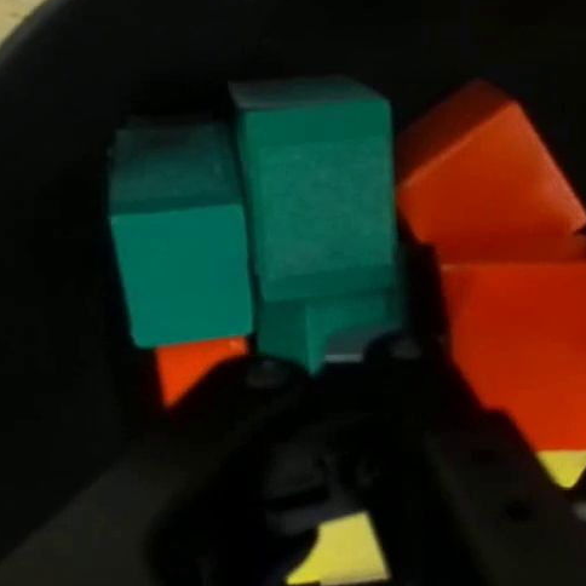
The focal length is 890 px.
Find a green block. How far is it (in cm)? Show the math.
Location: (173, 193)
Endpoints: (113, 239), (244, 222)
Apparent size = sqrt((244 - 113)**2 + (239 - 222)**2) = 132 px
Actual size ~ 2.2 cm
Distance = focal length * actual size / apparent size = 890 * 2.2 / 132 = 14.8 cm
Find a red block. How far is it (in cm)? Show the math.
Location: (480, 178)
Endpoints: (408, 228), (543, 145)
Apparent size = sqrt((543 - 408)**2 + (228 - 145)**2) = 158 px
Actual size ~ 3.1 cm
Distance = focal length * actual size / apparent size = 890 * 3.1 / 158 = 17.5 cm
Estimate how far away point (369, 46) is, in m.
0.187
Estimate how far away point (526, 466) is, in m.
0.093
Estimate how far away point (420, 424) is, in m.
0.100
